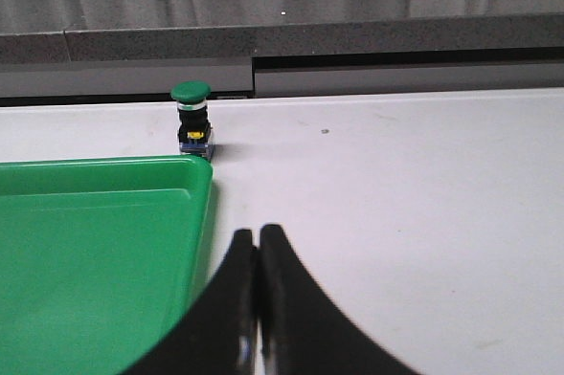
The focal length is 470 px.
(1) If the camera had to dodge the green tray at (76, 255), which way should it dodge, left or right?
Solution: right
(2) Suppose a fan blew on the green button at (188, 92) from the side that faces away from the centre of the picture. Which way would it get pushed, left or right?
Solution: right
